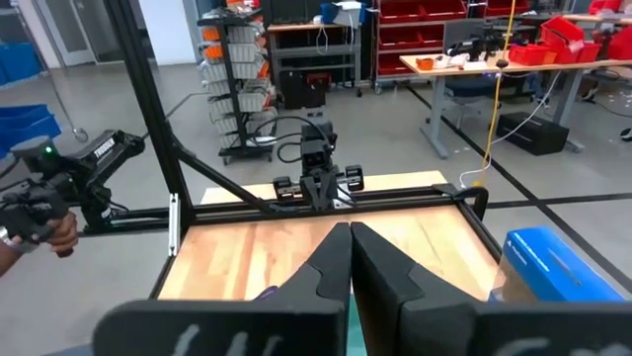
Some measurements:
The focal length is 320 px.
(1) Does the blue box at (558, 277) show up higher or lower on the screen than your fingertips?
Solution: lower
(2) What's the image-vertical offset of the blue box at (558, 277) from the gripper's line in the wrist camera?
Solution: 8.0 inches down
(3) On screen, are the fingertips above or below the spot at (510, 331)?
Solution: above
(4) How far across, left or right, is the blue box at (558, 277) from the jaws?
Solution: 11.8 inches to the right
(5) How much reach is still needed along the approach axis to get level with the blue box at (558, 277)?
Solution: 9.6 inches
